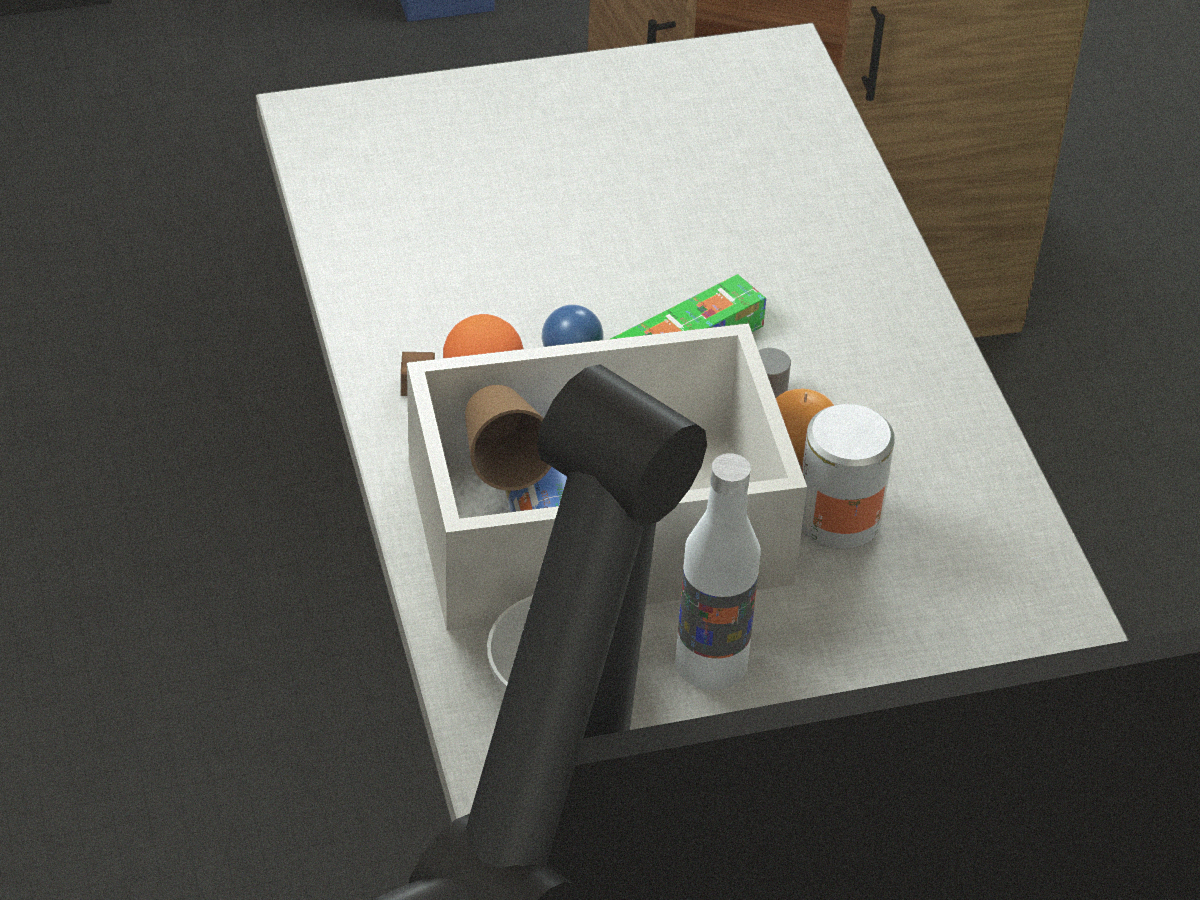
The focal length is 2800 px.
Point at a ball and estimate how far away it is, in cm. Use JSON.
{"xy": [571, 326], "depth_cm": 252.4}
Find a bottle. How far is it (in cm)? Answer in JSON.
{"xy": [719, 583], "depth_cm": 220.7}
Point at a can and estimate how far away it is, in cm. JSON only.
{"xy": [846, 475], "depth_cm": 234.7}
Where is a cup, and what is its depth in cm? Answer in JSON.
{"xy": [504, 438], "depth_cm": 240.2}
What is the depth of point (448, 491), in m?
2.28
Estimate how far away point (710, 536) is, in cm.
219.0
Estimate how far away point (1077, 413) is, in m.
3.85
